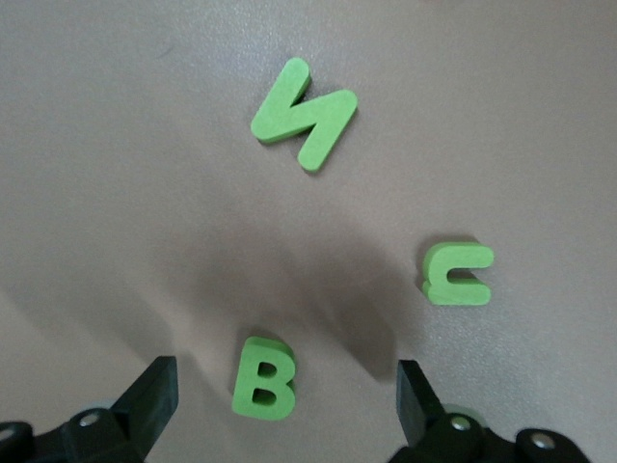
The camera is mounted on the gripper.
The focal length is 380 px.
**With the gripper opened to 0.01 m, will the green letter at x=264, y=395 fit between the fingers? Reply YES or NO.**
NO.

